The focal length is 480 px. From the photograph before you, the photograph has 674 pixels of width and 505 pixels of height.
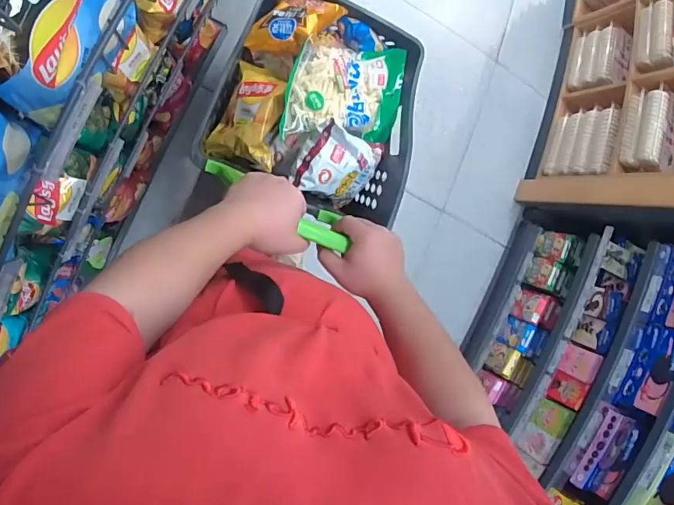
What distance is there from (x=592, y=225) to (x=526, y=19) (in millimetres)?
855

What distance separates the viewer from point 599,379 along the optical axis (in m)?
1.165

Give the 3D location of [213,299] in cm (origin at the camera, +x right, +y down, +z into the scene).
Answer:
(-12.2, 4.8, 46.8)

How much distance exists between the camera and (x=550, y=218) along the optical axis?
1550mm

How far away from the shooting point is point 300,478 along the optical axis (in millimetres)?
244

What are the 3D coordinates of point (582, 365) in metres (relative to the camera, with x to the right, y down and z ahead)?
(0.712, 0.338, 1.221)

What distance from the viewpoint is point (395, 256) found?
2.020ft

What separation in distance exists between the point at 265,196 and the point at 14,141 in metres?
0.280

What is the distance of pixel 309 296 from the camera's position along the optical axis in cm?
47.7

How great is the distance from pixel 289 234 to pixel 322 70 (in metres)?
0.431

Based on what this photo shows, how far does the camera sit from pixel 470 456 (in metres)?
0.316

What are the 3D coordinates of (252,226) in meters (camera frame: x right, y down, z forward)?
(-0.093, -0.029, 0.526)

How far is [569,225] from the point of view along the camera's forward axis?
1.463m

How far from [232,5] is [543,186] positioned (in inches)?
46.31

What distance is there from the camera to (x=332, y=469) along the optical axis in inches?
10.21

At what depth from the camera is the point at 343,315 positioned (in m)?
0.479
